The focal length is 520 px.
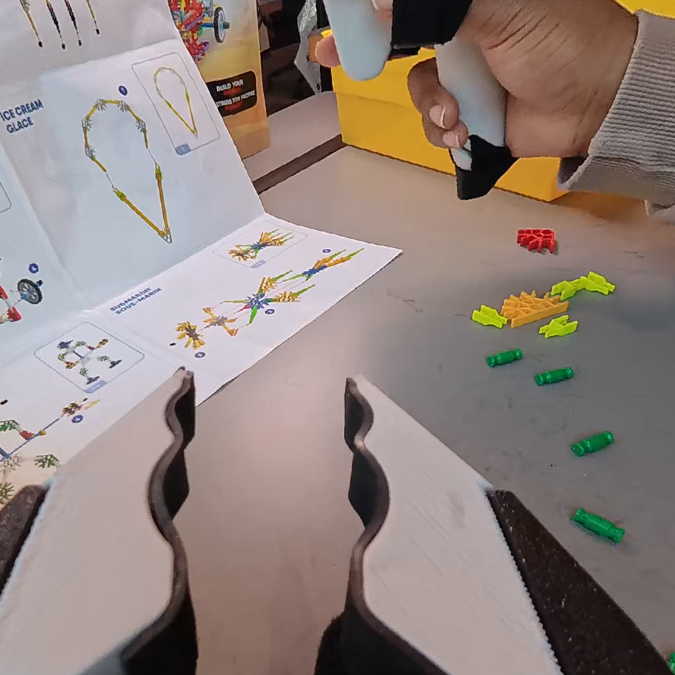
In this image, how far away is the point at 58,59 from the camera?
0.362 metres

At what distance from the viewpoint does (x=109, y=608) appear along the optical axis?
2.48 inches

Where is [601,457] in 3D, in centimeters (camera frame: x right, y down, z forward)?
(11.8, 5.7, 24.3)

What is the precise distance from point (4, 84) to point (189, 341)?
0.191 meters

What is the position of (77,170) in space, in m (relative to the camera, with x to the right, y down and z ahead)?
(-0.184, -0.113, 0.372)

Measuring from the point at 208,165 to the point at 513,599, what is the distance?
1.437 ft

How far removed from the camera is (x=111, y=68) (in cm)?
39.4

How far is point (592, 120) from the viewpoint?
310mm

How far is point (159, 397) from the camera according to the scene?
0.118 meters

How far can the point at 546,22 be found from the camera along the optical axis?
284 mm

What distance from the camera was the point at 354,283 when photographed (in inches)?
15.19

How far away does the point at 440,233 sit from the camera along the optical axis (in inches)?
17.26

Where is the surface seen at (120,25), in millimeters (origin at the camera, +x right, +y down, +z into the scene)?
(-158, -217, 402)

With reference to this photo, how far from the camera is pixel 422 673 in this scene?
0.197ft
